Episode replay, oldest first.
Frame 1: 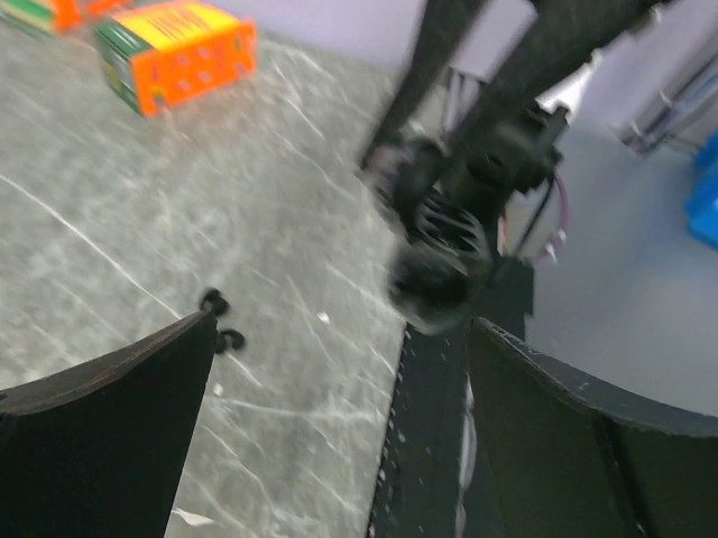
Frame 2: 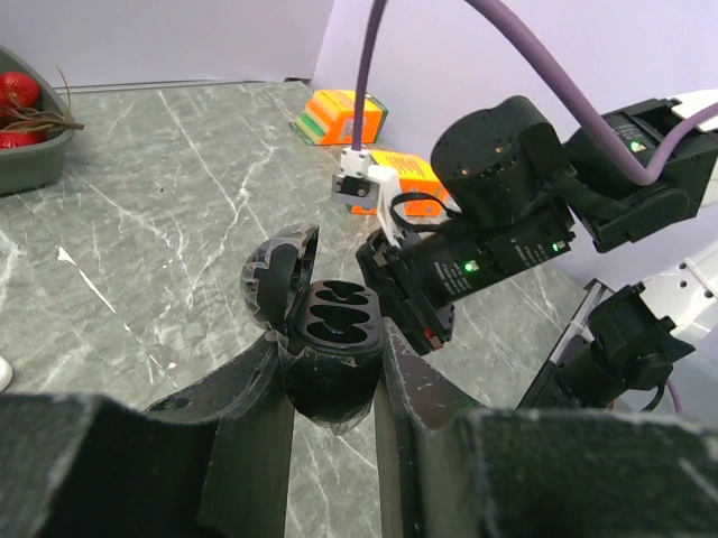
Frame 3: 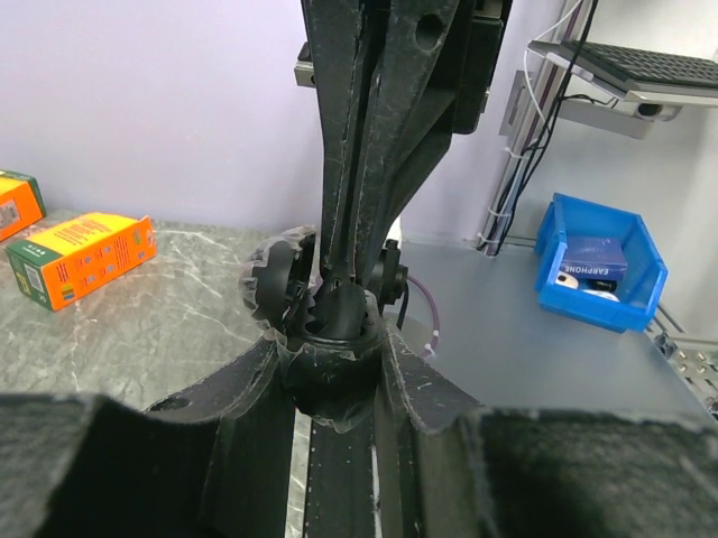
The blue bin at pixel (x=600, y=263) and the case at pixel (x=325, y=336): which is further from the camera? blue bin
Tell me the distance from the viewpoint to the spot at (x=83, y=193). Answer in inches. 30.5
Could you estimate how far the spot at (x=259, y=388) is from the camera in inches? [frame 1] 13.6
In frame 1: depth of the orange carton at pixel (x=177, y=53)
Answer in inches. 18.1
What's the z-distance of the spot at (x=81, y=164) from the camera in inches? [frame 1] 16.9
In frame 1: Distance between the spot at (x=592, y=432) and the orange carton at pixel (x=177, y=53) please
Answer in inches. 20.5
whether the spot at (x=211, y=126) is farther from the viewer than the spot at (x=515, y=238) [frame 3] No
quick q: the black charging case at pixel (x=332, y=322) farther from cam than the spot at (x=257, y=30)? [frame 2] No
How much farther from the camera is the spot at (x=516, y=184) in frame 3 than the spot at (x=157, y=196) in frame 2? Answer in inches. 8.4
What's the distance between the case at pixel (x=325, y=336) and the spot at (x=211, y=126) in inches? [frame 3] 26.7
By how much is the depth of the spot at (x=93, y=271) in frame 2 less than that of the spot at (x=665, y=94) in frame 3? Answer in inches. 2.7
